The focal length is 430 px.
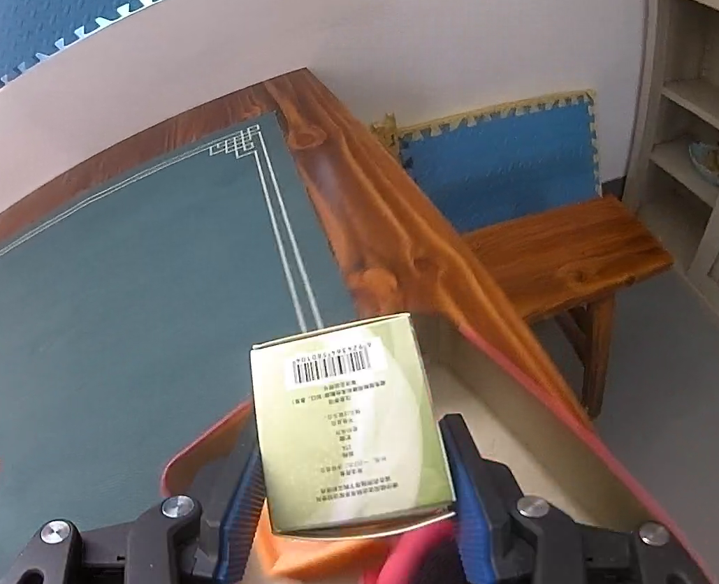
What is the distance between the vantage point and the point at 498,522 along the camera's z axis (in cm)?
6.7

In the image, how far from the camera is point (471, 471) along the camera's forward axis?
0.084 m

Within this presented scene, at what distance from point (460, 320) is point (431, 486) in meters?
0.216

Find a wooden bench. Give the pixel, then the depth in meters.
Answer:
(566, 251), 0.726 meters

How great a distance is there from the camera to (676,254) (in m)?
1.141

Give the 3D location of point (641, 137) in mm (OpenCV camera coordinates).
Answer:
(886, -501, 1078)

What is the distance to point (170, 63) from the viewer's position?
648mm

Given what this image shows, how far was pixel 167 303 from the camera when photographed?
358mm

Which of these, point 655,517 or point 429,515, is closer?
point 429,515

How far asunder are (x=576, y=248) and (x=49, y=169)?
1.040 meters

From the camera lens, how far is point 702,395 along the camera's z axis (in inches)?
34.85

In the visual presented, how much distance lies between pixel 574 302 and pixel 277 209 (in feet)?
1.708

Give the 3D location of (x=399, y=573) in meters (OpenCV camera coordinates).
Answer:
(0.017, 0.116, 0.149)

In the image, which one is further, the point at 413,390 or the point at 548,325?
the point at 548,325

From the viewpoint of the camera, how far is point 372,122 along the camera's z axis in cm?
86.7

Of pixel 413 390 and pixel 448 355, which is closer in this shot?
pixel 413 390

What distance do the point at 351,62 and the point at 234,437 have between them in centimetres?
76.6

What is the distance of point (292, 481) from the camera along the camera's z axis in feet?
0.304
